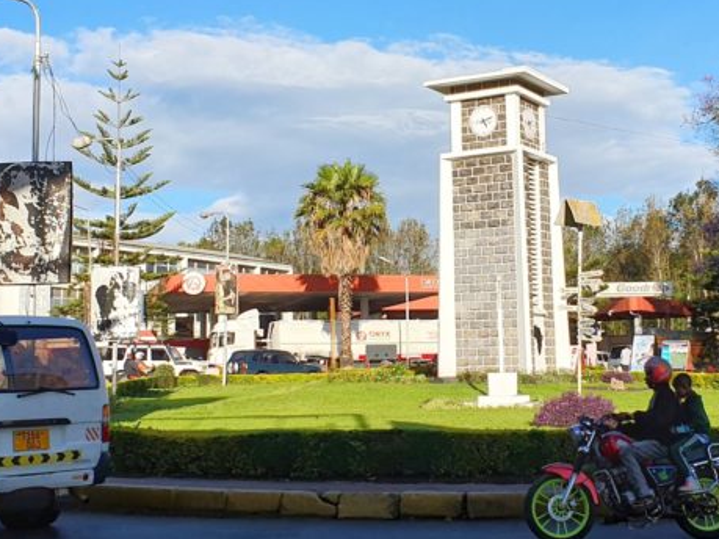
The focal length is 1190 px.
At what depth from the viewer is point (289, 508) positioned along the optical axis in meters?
12.0

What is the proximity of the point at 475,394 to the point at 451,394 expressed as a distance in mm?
577

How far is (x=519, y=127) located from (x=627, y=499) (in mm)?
27748

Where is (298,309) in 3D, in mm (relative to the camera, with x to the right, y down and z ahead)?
(-3637, 2414, 73052)

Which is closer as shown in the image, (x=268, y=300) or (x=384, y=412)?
(x=384, y=412)

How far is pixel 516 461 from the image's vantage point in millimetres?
12930

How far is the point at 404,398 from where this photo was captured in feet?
89.8

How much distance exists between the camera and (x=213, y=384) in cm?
3827

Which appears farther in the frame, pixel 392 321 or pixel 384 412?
pixel 392 321

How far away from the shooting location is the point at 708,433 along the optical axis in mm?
9995

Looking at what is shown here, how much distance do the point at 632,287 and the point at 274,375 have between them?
13116 mm

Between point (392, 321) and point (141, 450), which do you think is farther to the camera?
point (392, 321)

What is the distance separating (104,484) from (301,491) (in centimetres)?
225

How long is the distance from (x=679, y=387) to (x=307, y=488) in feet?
14.4

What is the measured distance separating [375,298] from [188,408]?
140 ft

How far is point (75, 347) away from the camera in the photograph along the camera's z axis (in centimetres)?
1093

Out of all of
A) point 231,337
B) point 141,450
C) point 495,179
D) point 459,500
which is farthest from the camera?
point 231,337

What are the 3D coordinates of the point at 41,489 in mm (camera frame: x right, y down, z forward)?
(-2641, 1838, 10325)

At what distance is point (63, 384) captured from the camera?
1067cm

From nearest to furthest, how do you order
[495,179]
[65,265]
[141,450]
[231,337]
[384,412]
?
[141,450] < [65,265] < [384,412] < [495,179] < [231,337]

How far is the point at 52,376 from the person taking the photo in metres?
10.6

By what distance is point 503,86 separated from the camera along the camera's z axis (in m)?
36.7

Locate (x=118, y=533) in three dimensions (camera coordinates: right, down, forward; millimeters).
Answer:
(-2134, 2355, 10958)
